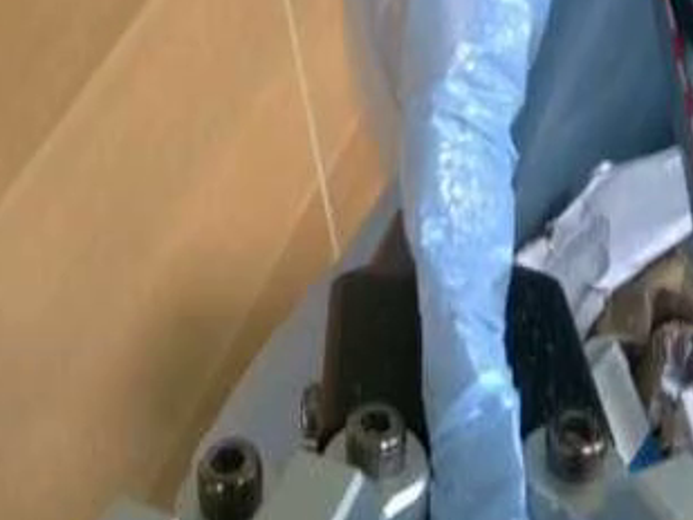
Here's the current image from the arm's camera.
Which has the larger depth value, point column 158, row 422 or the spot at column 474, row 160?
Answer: Point column 158, row 422.
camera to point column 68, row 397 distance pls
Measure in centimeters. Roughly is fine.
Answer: 40 centimeters.
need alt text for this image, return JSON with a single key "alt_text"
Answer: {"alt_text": "Close-up from a robot gripper with dark fingers and metal bolts, a crinkled translucent plastic strip between them, a tan panel on the left and crumpled scraps on the right."}
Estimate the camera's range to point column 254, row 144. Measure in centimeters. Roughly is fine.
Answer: 46 centimeters.
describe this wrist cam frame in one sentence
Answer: A strip of crinkled translucent plastic runs down to a dark two-fingered gripper with metal bolts, with a tan cardboard-like surface on the left and crumpled white and brown scraps on the right.
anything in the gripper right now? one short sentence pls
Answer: It seems to have a long strip of crinkled, shiny translucent plastic between its dark fingers.
